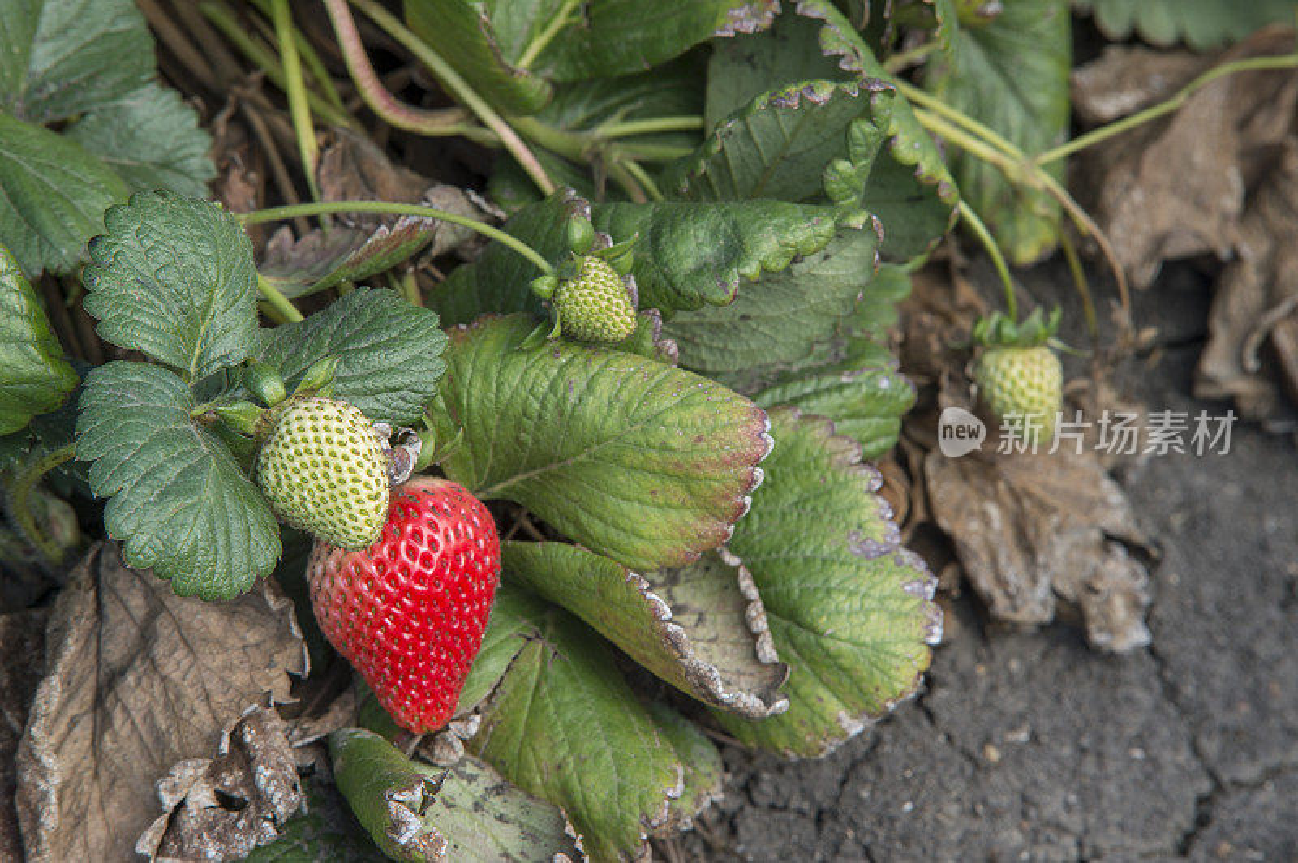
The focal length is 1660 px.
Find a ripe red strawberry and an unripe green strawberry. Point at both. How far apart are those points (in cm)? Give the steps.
Ripe red strawberry: at (414, 601), depth ≈ 28.3 cm
Unripe green strawberry: at (326, 472), depth ≈ 26.1 cm
Difference in the image plane ≈ 2.5 cm
Depth difference = 28.3 - 26.1 = 2.2 cm
Total distance = √(difference in the image plane² + depth difference²) = √(2.5² + 2.2²) = 3.3 cm
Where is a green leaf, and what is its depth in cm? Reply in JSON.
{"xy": [831, 591], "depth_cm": 32.2}
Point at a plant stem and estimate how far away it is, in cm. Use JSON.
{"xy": [395, 211], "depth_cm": 31.0}
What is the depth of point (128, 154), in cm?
33.5
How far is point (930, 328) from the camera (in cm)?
40.4
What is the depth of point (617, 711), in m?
0.316
